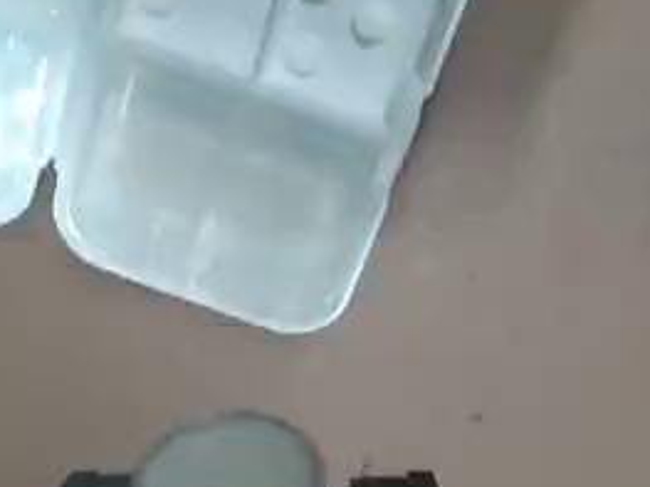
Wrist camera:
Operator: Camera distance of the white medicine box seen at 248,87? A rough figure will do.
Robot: It's roughly 8 in from the lens.
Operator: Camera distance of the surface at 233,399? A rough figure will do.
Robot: It's roughly 11 in from the lens.
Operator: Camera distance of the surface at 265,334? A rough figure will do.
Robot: It's roughly 10 in from the lens.
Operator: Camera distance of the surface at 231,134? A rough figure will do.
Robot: It's roughly 8 in from the lens.
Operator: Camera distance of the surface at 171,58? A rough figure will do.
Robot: It's roughly 8 in from the lens.
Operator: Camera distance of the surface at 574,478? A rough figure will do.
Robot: It's roughly 11 in from the lens.
